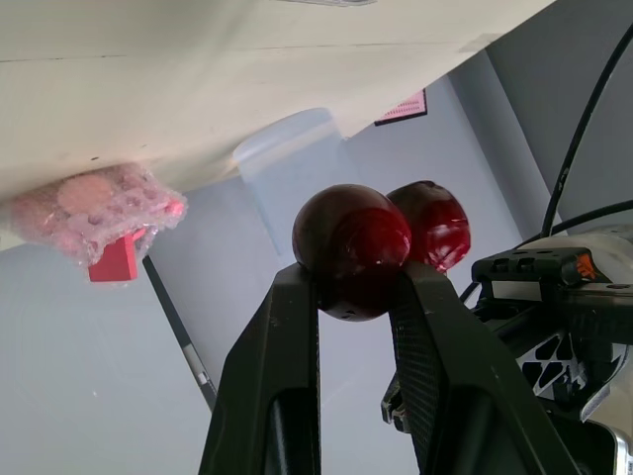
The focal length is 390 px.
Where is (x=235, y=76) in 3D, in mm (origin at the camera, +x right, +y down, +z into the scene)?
(-69, -137, 323)

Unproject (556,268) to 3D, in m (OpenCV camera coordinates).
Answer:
(0.082, 0.010, 0.133)

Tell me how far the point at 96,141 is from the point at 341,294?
31.1 cm

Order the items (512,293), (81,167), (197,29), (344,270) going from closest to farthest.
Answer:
1. (344,270)
2. (512,293)
3. (197,29)
4. (81,167)

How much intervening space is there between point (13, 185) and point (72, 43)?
0.611 feet

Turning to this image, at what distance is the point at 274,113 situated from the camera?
471 millimetres

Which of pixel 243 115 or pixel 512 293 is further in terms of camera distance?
pixel 243 115

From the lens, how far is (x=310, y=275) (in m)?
0.087

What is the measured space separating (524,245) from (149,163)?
1.286 ft

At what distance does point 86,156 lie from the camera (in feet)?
1.105

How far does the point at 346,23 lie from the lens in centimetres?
32.6

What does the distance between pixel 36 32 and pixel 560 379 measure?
10.54 inches

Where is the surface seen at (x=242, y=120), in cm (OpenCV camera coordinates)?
(-8.6, -13.7, 44.1)

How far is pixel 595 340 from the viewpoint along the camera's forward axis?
0.127 m

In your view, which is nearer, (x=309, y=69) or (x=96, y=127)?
(x=96, y=127)

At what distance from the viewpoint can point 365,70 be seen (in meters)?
0.474

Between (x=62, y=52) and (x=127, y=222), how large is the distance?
0.578ft

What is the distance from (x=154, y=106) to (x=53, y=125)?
0.073m

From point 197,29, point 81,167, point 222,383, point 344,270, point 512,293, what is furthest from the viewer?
point 81,167

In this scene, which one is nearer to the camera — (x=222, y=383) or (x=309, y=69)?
(x=222, y=383)

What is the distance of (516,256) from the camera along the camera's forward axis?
15.0 cm

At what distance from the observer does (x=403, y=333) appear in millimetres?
84

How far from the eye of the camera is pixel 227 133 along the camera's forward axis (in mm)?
459
